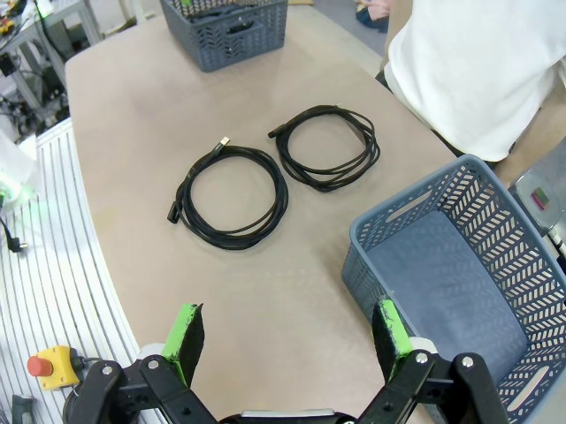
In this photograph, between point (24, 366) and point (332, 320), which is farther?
point (24, 366)

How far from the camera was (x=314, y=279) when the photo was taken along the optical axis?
41.9 cm

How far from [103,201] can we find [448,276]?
551 mm

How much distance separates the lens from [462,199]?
413mm

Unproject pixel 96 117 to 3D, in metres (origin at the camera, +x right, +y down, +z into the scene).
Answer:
(-0.386, -0.209, 0.563)

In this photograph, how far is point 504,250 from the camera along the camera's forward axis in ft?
1.216

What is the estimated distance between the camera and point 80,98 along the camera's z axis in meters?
0.597

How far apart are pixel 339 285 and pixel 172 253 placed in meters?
0.235

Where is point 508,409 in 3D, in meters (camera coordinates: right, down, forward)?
(0.269, 0.228, 0.263)

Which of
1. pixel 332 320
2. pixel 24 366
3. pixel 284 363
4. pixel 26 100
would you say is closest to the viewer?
pixel 284 363

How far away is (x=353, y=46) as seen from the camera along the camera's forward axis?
2.129 meters

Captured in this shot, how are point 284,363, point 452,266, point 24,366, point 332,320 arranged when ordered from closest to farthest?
point 284,363, point 332,320, point 452,266, point 24,366

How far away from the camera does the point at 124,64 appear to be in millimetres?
646

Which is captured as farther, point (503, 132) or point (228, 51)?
point (228, 51)

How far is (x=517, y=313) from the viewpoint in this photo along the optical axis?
0.376 meters

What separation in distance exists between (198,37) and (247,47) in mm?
117

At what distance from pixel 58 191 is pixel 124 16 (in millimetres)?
2075

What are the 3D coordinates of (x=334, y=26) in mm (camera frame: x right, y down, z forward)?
(422, -1577, 2268)

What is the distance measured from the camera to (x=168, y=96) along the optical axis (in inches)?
22.90

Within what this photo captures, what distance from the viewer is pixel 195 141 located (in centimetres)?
52.7

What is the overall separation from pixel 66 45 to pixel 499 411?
2240 millimetres

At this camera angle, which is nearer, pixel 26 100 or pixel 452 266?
pixel 452 266

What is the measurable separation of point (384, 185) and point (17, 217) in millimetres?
849
